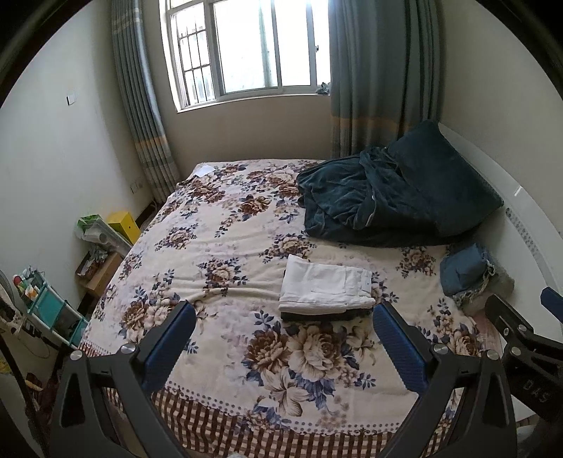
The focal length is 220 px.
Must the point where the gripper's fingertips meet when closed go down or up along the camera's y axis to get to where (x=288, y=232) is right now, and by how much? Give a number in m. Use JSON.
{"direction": "up", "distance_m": 0.067}

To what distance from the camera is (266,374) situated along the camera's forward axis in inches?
21.95

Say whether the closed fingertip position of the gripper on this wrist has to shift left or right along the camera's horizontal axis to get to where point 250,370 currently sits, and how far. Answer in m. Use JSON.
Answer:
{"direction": "left", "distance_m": 0.100}

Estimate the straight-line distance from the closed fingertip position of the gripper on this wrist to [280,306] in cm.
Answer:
55.6

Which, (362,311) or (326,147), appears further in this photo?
(326,147)

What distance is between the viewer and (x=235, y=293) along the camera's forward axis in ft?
2.531

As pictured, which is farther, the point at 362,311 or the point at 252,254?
the point at 252,254

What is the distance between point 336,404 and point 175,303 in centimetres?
66.6

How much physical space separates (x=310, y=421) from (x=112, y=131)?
2472 millimetres

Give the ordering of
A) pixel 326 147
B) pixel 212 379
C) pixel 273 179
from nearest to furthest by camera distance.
1. pixel 212 379
2. pixel 273 179
3. pixel 326 147

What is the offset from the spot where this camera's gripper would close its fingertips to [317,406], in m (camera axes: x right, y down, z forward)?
(0.099, 0.440, 0.341)

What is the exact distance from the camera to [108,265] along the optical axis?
4.106 feet

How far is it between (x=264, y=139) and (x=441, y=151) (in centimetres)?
139.0

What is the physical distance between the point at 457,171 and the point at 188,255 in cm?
133.0

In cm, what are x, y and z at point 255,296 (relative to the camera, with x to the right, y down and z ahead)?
(-10.1, 20.6, 76.4)

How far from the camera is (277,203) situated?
45.50 inches

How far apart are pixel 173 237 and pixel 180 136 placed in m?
1.314

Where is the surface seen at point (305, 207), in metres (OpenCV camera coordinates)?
(0.113, -0.163, 1.087)

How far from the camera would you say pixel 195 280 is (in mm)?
816

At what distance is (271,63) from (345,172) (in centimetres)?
134.7

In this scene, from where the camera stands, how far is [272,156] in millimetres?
1823

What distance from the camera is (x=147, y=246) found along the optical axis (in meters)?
0.989

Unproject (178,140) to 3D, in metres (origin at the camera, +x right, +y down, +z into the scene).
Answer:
(-1.036, -0.982, 1.788)

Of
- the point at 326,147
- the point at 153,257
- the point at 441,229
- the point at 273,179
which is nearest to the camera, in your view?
the point at 441,229

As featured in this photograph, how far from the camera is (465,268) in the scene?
0.623 m

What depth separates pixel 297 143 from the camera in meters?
1.700
